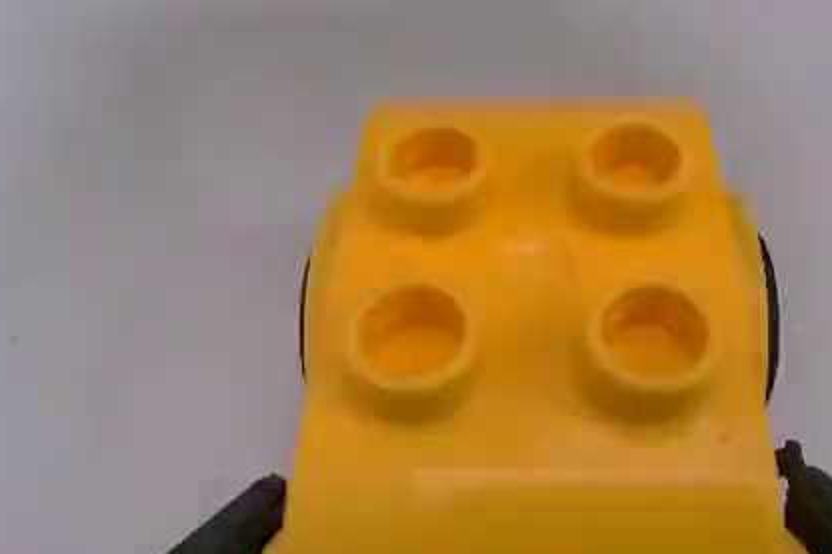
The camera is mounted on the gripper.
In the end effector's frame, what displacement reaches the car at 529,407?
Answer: 0.0 in left, 1.5 in up and 1.0 in back to get there.
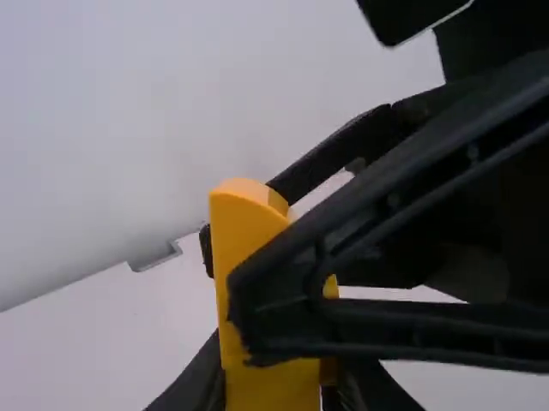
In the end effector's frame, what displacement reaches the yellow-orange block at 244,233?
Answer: 0.3 in left, 1.6 in up and 0.6 in back to get there.
